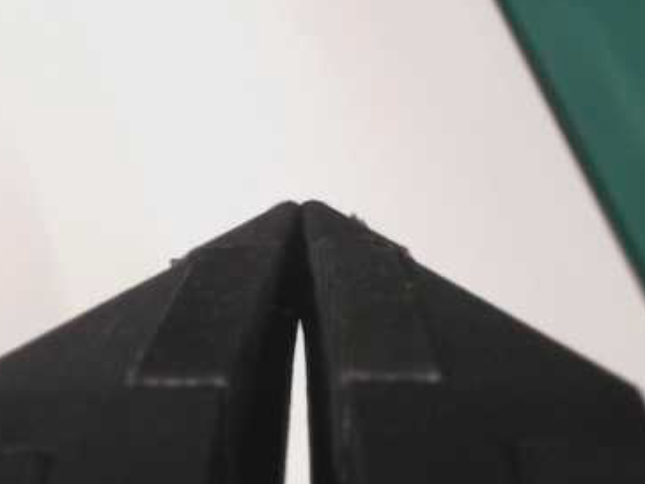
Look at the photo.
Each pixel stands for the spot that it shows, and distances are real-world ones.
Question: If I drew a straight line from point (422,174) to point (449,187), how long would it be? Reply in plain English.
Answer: About 0.009 m, straight-line.

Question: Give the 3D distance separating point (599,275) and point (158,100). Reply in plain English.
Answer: They're about 0.150 m apart.

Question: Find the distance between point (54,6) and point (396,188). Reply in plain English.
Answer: My estimate is 0.139 m.

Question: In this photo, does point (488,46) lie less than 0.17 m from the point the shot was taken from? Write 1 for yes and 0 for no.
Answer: 0

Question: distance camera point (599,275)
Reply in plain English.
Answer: Depth: 0.334 m.

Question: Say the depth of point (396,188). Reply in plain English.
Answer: The camera is 0.352 m from point (396,188).

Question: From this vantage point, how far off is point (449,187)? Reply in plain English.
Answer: Somewhere near 0.351 m.

